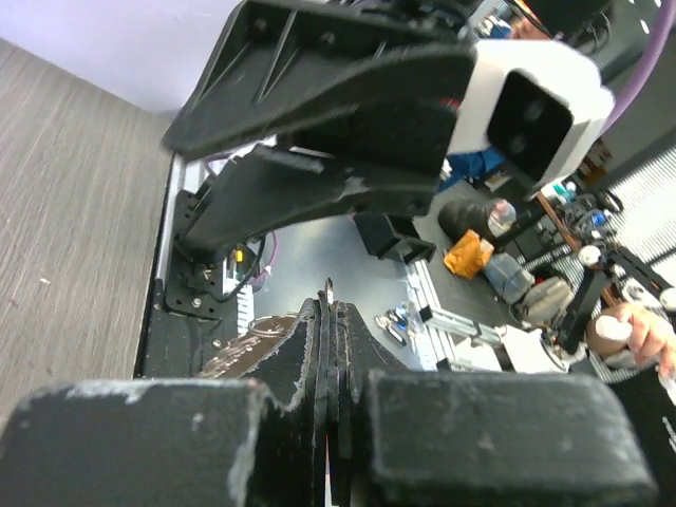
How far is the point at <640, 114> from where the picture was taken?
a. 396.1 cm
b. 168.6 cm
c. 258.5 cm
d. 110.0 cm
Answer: a.
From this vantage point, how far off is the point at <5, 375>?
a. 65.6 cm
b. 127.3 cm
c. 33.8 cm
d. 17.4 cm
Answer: c.
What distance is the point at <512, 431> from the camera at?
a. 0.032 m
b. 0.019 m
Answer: a.
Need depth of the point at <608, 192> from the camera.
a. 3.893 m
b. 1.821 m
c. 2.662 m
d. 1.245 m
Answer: a.
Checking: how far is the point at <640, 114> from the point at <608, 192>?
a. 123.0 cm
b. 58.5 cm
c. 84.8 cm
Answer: c.
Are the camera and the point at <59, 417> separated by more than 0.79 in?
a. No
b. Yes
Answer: b.
